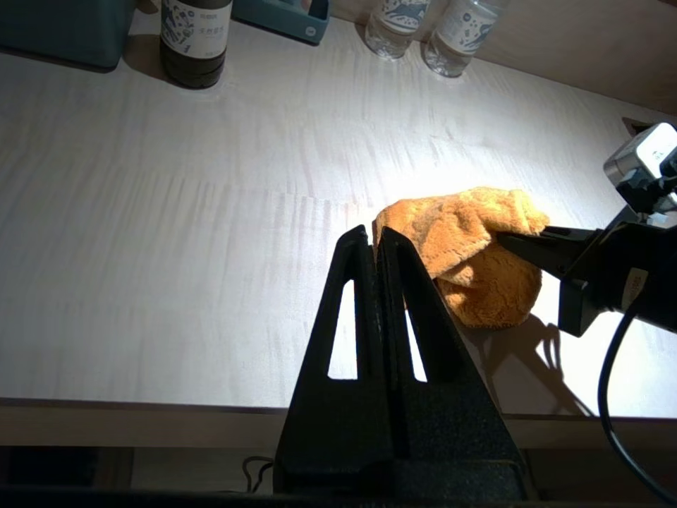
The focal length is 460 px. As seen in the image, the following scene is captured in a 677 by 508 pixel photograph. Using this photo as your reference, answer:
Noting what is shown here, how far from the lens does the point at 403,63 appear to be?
0.627m

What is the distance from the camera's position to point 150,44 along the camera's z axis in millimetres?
487

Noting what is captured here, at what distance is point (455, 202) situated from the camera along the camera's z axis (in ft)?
1.352

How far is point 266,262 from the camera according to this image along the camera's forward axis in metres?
0.391

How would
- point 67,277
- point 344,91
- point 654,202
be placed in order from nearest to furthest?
point 654,202, point 67,277, point 344,91

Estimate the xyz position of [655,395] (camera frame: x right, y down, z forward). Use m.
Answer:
(0.315, 0.141, 0.454)

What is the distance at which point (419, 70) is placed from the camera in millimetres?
631

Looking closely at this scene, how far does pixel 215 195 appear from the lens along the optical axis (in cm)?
41.1

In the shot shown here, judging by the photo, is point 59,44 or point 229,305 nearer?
point 229,305

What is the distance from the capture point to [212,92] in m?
0.479

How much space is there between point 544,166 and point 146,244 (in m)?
0.495

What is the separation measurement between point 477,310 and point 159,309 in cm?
26.6

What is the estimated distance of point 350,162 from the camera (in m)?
0.487

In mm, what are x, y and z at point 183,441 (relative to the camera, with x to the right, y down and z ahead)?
(-118, 143, 344)

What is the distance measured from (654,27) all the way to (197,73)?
2.144ft

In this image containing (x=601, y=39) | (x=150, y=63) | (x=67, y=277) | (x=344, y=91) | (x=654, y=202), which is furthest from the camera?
(x=601, y=39)

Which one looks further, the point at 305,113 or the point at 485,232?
the point at 305,113

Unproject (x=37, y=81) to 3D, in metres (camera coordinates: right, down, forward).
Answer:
(-0.277, -0.158, 0.414)

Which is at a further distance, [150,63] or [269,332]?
[150,63]

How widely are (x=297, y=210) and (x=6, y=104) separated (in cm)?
26.9

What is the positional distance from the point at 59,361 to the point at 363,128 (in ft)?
1.243

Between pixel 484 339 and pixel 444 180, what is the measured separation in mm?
192

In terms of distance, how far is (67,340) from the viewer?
31.0cm
